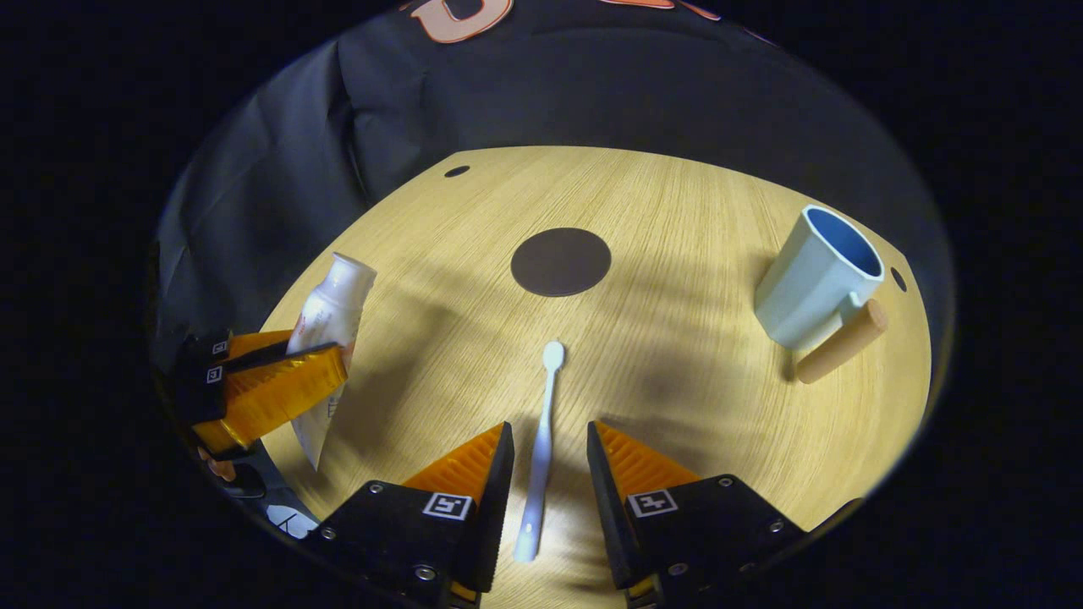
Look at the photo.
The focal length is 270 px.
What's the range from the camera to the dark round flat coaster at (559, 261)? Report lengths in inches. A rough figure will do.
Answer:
About 10 inches
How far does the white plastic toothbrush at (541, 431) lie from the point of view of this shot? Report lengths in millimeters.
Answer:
About 152 millimeters
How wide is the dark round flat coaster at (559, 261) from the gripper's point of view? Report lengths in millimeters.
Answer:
About 93 millimeters
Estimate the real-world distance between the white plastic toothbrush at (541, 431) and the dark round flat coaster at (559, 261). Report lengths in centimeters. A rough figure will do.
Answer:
About 16 centimeters
